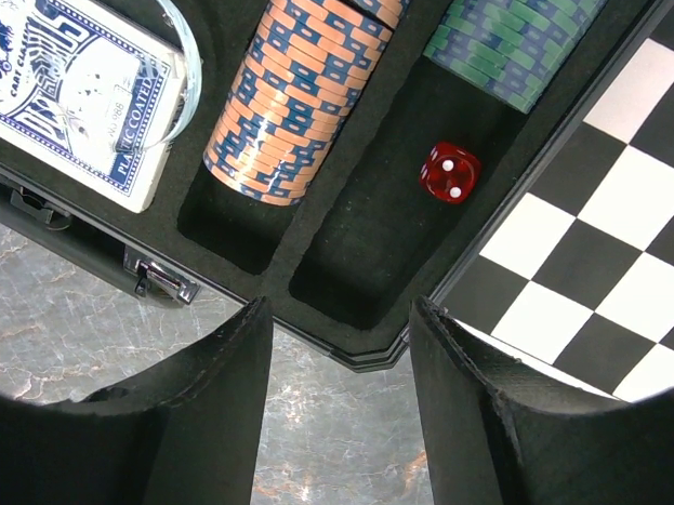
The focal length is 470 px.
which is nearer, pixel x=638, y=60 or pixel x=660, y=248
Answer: pixel x=638, y=60
